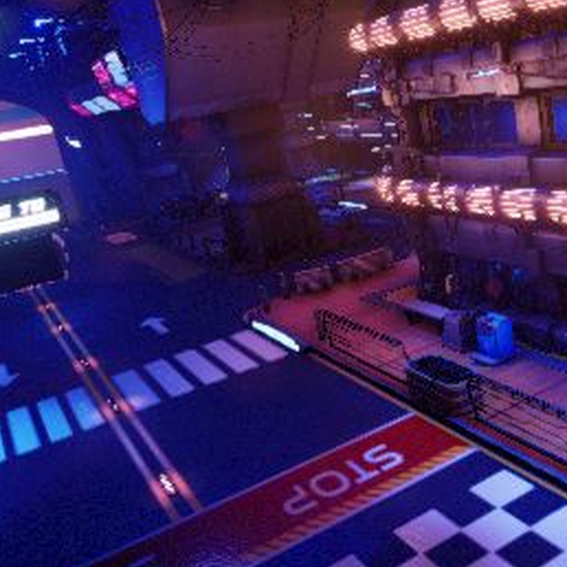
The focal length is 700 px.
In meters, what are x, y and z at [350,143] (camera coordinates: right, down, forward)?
(6.47, -12.48, 63.79)

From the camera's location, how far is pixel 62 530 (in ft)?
53.8

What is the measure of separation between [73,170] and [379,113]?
2588 cm

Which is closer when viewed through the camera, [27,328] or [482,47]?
[482,47]

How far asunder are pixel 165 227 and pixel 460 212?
30.9 m

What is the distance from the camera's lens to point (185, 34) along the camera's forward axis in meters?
31.2

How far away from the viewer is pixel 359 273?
29570 millimetres

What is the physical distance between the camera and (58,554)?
15504 millimetres

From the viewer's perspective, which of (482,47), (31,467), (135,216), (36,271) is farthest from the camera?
(135,216)

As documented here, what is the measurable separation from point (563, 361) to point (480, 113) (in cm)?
718

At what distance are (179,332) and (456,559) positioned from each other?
1841 cm

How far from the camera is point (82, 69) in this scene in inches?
1972

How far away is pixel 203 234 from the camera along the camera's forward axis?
4824 cm

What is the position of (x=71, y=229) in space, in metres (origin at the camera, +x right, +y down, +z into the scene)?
(-16.49, -4.31, 63.57)

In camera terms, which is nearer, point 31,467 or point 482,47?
point 482,47

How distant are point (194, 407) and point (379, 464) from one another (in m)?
7.30

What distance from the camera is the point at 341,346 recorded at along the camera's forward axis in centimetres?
2255

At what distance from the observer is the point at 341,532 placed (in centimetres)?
1344

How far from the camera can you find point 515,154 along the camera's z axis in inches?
679

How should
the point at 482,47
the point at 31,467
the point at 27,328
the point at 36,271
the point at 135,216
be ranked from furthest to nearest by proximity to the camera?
the point at 135,216 → the point at 27,328 → the point at 31,467 → the point at 482,47 → the point at 36,271

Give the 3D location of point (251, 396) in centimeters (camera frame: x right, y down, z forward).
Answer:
(-73, 329, 2090)

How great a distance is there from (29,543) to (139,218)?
46.4 metres
